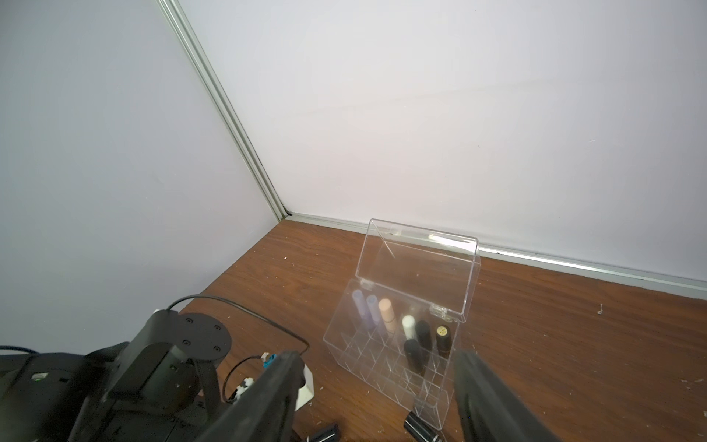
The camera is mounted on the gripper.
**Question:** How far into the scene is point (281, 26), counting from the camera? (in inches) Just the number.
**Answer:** 18.0

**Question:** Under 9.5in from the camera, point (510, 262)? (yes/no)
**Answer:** No.

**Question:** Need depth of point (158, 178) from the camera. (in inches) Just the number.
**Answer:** 23.0

